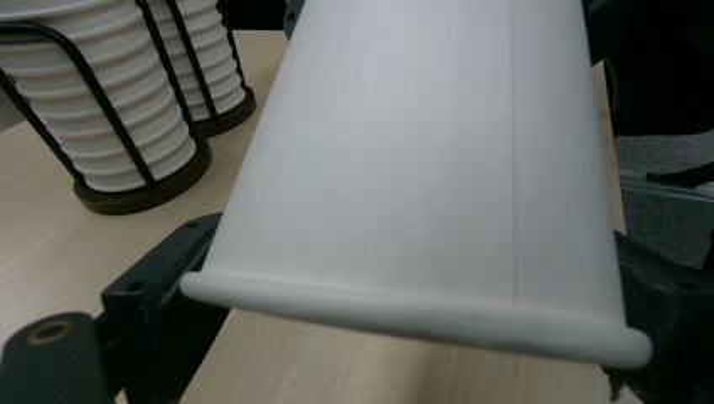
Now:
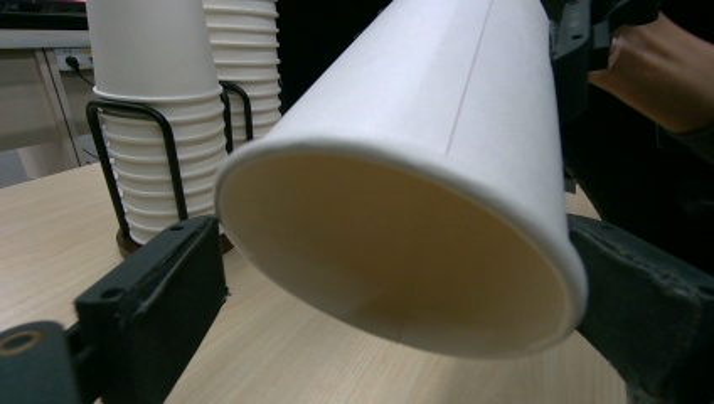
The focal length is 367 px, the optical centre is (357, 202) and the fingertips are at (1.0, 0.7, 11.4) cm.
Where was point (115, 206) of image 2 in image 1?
[58, 156]
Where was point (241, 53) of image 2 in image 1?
out of view
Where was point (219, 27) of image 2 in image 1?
out of view
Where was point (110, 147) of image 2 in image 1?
[20, 87]
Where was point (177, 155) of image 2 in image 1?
[99, 82]
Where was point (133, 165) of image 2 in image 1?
[53, 103]
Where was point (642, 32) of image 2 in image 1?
out of view
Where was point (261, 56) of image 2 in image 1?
out of view
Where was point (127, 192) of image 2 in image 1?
[62, 137]
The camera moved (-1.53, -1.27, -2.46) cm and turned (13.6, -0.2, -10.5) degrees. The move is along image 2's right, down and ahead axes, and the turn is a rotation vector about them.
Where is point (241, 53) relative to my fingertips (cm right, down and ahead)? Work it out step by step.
In image 1: out of view, so can't triangulate
Estimated depth ≈ 30.2 cm
Right of the camera = (x − centre x) × depth ÷ focal length = (241 − 357) × 30.2 ÷ 367 = -9.5 cm
Down from the camera = (y − centre y) × depth ÷ focal length = (53 − 202) × 30.2 ÷ 367 = -12.3 cm
Offset = (right, down, depth) − fingertips = (-9.5, -12.3, 30.2) − (1.0, 0.7, 11.4) = (-10.5, -13.0, 18.8) cm
Between the fingers? no
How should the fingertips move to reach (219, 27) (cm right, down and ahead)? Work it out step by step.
In image 1: out of view, so can't triangulate
Estimated depth ≈ 28.3 cm
Right of the camera = (x − centre x) × depth ÷ focal length = (219 − 357) × 28.3 ÷ 367 = -10.6 cm
Down from the camera = (y − centre y) × depth ÷ focal length = (27 − 202) × 28.3 ÷ 367 = -13.5 cm
Offset = (right, down, depth) − fingertips = (-10.6, -13.5, 28.3) − (1.0, 0.7, 11.4) = (-11.6, -14.2, 16.9) cm
Between the fingers? no
